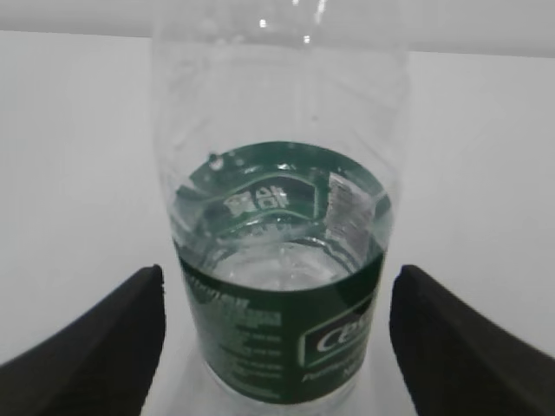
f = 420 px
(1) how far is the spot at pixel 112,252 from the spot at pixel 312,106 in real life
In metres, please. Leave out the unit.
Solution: 0.178
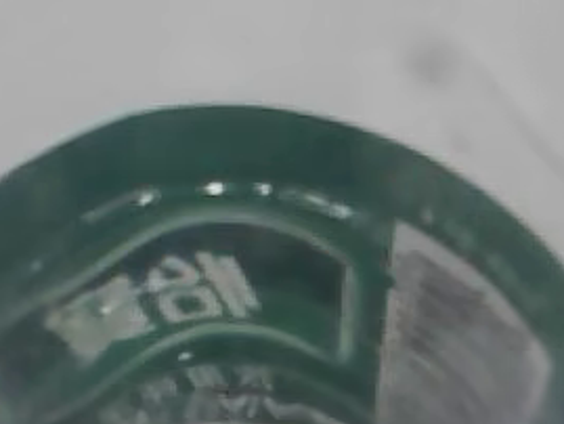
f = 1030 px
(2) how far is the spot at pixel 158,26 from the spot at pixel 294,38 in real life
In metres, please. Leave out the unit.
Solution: 0.036
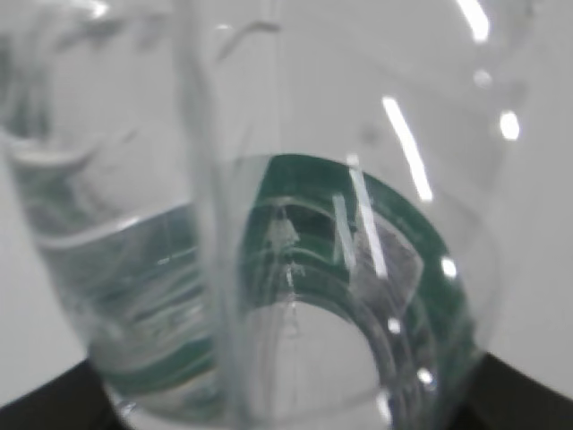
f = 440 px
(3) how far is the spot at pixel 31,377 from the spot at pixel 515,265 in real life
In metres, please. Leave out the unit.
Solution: 0.302
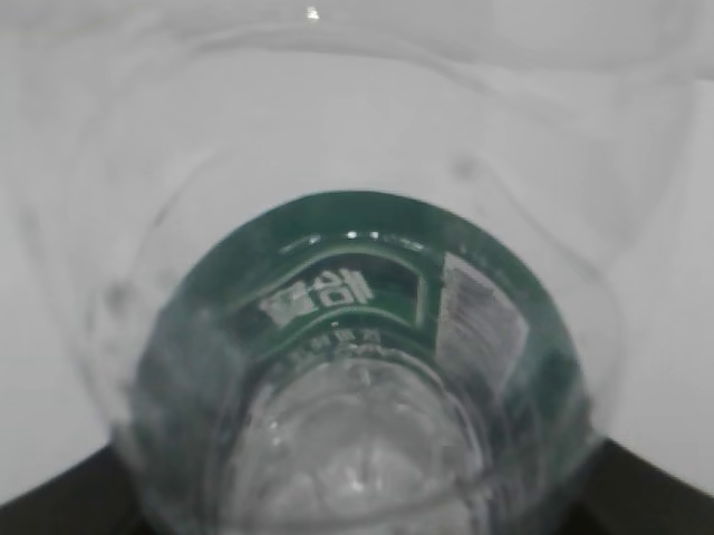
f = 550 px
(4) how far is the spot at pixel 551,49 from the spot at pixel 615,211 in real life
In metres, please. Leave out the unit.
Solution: 0.170
